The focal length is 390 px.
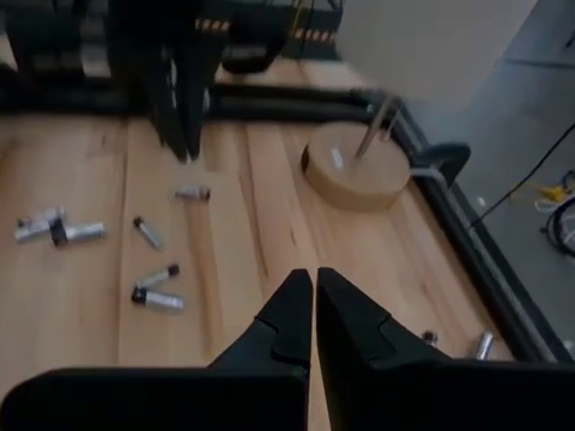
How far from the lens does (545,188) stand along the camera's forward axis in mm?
2179

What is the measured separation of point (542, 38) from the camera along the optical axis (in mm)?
3745

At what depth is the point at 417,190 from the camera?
554mm

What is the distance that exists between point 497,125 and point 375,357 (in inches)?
114.22

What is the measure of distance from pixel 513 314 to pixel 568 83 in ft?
12.03

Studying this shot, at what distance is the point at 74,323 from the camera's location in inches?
12.88

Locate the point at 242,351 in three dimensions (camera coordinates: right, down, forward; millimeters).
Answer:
(-7, 22, 62)

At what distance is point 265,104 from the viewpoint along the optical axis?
0.57 metres

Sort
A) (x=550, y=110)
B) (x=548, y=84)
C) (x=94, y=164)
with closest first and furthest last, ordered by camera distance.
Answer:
1. (x=94, y=164)
2. (x=550, y=110)
3. (x=548, y=84)

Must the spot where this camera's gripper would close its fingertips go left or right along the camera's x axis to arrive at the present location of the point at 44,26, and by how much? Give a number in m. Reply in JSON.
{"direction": "left", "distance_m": 0.153}

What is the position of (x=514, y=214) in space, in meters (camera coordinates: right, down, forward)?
(1.116, -0.003, 1.983)

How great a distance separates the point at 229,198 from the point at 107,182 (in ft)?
0.46

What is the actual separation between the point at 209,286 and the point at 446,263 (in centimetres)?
28.4

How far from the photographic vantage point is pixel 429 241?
496 millimetres

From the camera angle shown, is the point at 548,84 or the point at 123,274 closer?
the point at 123,274

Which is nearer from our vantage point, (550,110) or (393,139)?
(393,139)

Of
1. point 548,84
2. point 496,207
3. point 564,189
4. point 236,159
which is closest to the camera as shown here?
point 236,159

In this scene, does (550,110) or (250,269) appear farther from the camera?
(550,110)

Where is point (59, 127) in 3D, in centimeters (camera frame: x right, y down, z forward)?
(-28.8, -11.1, 47.3)

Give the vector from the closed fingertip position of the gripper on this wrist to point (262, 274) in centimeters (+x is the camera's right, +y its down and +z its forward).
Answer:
(-3.0, 4.3, 29.7)

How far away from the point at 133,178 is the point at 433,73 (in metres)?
0.34

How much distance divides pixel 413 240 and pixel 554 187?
2178 mm

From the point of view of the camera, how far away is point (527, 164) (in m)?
2.33

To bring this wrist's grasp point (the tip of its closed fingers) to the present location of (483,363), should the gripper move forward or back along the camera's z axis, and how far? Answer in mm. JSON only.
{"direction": "back", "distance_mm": 72}

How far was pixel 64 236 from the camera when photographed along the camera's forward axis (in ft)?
1.22

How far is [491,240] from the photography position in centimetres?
182.3

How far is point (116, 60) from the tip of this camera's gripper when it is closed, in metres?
0.22
